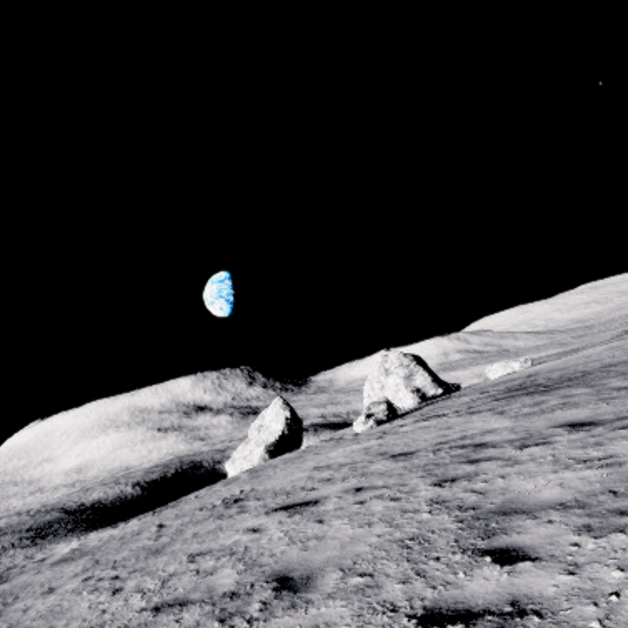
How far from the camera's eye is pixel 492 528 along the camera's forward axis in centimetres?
519

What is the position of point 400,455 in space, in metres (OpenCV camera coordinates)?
(2.03, 3.33, 11.81)

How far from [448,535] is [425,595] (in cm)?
134

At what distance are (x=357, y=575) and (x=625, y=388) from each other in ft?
27.8

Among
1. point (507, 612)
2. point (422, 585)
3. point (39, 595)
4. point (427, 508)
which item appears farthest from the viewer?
point (39, 595)

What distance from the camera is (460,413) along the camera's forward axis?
16485mm

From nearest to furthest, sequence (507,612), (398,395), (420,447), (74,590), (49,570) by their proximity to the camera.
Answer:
(507,612), (74,590), (420,447), (49,570), (398,395)

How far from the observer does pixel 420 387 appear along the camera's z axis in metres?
42.8

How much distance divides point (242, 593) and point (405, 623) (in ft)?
8.56

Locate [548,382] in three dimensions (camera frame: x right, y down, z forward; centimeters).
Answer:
(804, 242, 1722)

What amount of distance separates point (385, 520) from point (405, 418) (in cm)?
1774

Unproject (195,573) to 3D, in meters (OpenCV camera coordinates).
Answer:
(-1.64, 3.73, 7.38)

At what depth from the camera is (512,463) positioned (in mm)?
7404

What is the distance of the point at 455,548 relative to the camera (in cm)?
497

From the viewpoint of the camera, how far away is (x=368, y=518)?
7.04 metres

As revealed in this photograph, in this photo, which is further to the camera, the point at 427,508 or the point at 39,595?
the point at 39,595

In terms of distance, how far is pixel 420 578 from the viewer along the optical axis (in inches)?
179

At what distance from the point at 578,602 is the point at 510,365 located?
35303mm

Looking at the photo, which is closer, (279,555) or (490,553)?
(490,553)

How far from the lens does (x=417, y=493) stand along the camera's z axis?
296 inches

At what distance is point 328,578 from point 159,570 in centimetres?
427

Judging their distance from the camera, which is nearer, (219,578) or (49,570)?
(219,578)

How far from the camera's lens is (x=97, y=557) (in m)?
12.5
